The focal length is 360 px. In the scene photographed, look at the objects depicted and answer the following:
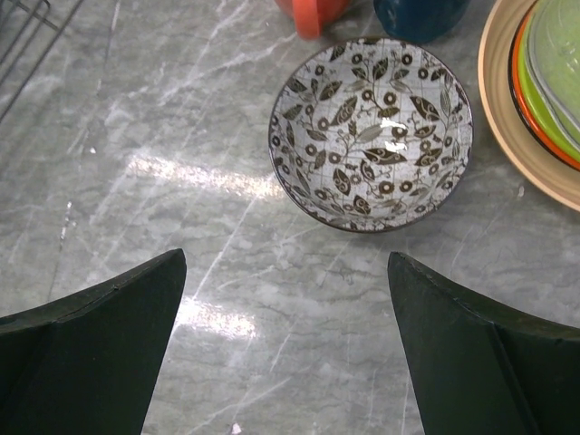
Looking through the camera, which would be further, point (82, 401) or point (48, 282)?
point (48, 282)

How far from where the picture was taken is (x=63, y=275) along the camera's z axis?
11.24 inches

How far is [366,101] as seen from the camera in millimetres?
248

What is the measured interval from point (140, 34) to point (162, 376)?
27.6 cm

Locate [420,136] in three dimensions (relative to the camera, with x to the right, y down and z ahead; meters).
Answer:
(0.083, -0.053, 0.238)

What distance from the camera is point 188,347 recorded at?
0.267m

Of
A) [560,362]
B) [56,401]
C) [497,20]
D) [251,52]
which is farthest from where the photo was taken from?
[251,52]

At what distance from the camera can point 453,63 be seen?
259mm

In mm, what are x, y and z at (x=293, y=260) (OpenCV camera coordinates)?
(-3, 33, 262)

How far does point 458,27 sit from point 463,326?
0.257 metres

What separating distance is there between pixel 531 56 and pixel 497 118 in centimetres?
3.9

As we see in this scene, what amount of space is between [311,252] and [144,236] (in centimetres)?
13.2

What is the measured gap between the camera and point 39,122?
11.84 inches

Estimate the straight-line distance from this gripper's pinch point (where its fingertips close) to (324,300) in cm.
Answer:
11.8

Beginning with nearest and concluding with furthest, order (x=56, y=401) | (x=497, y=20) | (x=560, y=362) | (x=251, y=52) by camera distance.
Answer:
(x=560, y=362) → (x=56, y=401) → (x=497, y=20) → (x=251, y=52)

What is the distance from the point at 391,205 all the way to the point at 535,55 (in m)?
0.125

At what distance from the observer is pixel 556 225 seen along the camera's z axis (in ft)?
0.788

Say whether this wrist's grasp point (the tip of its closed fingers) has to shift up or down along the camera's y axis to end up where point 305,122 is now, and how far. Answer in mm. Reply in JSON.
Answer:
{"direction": "up", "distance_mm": 82}

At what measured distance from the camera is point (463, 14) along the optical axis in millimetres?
238

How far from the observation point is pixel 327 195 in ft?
0.788

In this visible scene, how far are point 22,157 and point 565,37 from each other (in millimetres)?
413

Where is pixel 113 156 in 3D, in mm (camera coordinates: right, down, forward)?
(-149, -48, 289)

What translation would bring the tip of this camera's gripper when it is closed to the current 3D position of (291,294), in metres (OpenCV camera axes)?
(0.001, 0.039, 0.110)

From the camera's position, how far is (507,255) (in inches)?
9.55

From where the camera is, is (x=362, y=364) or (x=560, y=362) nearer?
(x=560, y=362)

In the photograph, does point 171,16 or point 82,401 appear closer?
point 82,401

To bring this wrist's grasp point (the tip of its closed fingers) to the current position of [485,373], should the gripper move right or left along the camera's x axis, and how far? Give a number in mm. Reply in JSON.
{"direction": "right", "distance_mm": 44}
